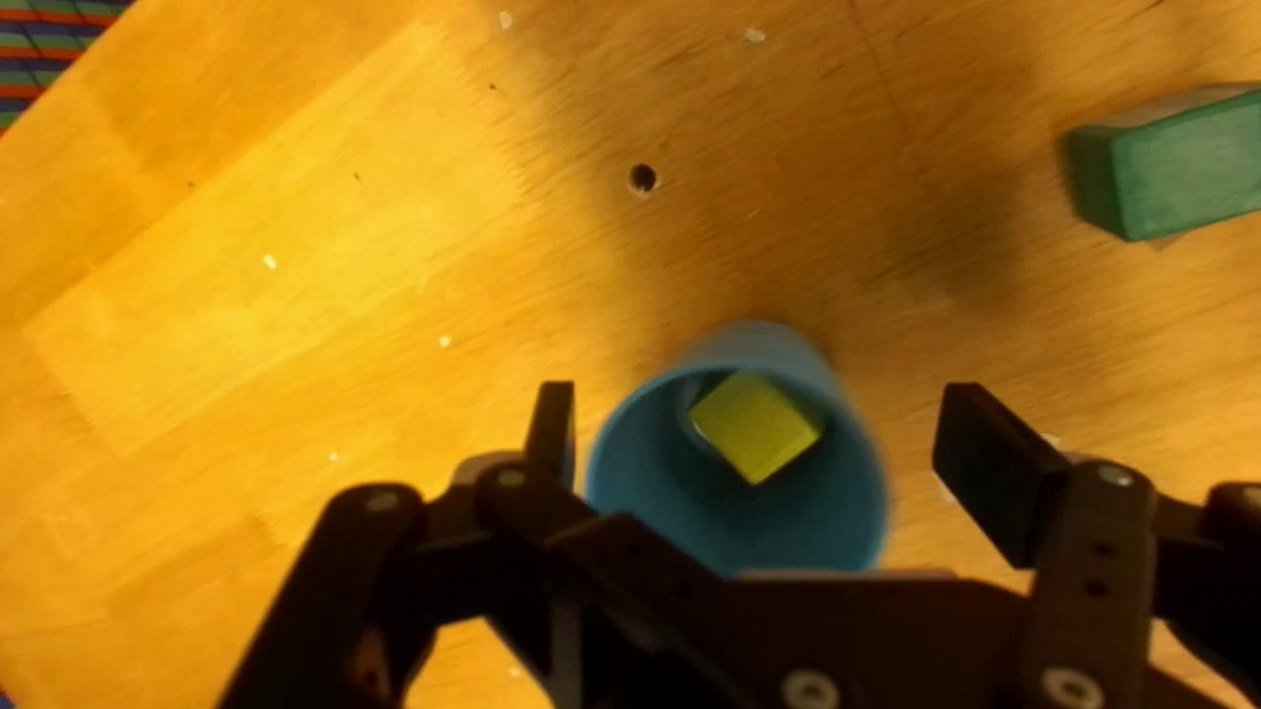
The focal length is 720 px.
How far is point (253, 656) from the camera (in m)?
0.080
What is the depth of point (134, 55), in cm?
29.3
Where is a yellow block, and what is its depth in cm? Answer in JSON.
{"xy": [755, 425], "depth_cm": 24.6}
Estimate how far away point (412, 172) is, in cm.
27.4
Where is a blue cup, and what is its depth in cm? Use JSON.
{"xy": [631, 462], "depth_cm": 24.9}
